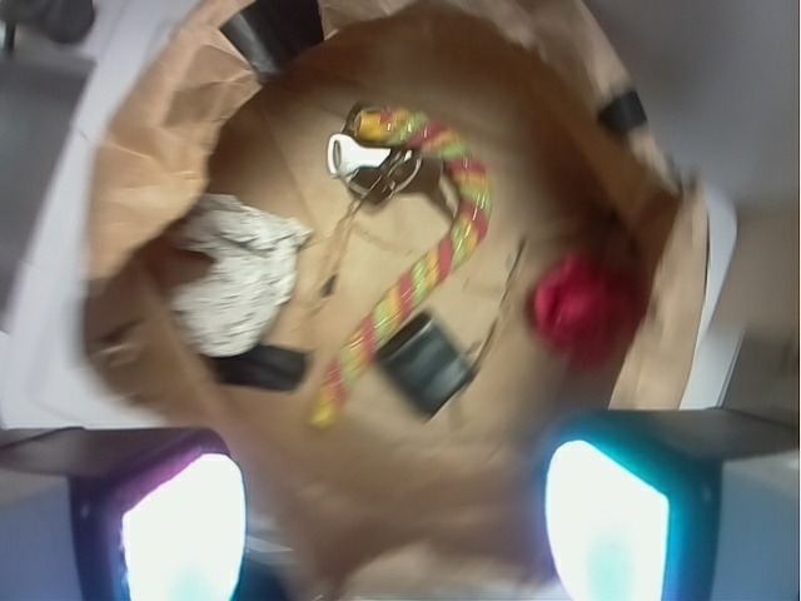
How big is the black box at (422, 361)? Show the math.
Real span ≈ 4.6 cm
Edge pixels: (398, 333), (453, 395)
Span in the image = √((453 - 398)² + (395 - 333)²) = 83 px
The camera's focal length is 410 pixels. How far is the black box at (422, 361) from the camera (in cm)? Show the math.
Distance = focal length × real span / span in the image = 410 × 4.6 / 83 = 22.7 cm
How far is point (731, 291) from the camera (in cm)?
25.7
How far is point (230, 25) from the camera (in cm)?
13.0
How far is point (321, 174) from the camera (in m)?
0.238
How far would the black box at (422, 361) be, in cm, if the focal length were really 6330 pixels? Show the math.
Distance = focal length × real span / span in the image = 6330 × 4.6 / 83 = 350.8 cm
